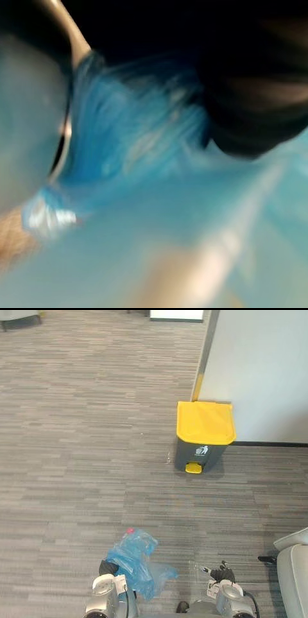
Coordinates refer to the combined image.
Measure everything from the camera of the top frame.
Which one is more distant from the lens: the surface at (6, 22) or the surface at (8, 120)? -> surface at (8, 120)
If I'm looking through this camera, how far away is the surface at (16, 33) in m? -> 0.160
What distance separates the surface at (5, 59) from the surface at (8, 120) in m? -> 0.051
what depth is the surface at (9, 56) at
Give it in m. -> 0.165
